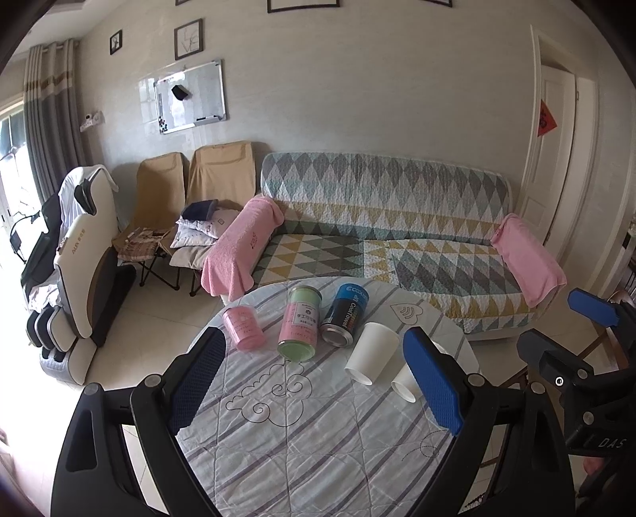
Q: I want to know how far the pink-and-green canister at column 301, row 324 is from the camera. Roughly is fine. Use a full sentence.
A: From the look of it, the pink-and-green canister at column 301, row 324 is 0.4 m from the camera.
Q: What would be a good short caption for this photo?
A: A gripper's view of cups and canisters on a living room table.
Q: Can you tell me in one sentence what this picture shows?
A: Black gripper jaws with blue pads reach toward a cloth-covered round table holding cups and canisters in a living room.
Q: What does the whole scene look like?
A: It is a bright living room with a long sofa under triangle-patterned covers, pink cloths over its arms, and two tan folding chairs and a white-and-black massage chair to the left. In front is a round table with a quilted cloth, holding a few cups and cylindrical containers. Black gripper parts with blue pads frame the lower part of the view.
